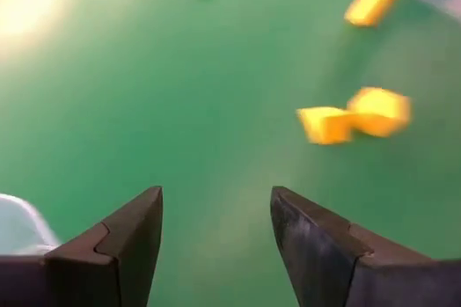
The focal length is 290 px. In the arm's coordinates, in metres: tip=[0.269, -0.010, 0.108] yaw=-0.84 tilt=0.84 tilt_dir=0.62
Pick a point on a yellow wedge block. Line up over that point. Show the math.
Yellow wedge block: pixel (372, 3)
Where the gripper would land: (188, 251)
Error right in the image ≈ 0.214 m
Error up in the image ≈ 0.281 m
Image right, in the arm's axes = (cos(yaw), sin(yaw)) = (cos(-0.84), sin(-0.84)) = (0.667, -0.745)
Image up, in the arm's axes = (-sin(yaw), cos(yaw)) = (0.745, 0.667)
Move = error right * image right + error up * image up = 0.214 * (0.667, -0.745) + 0.281 * (0.745, 0.667) = (0.352, 0.028) m
Goal = tip + move = (0.269, -0.010) + (0.352, 0.028) = (0.621, 0.018) m
Length of the move = sqrt(0.352^2 + 0.028^2) = 0.353 m
Lined up before the move (within 0.02 m)? 0.353 >= 0.02, so no
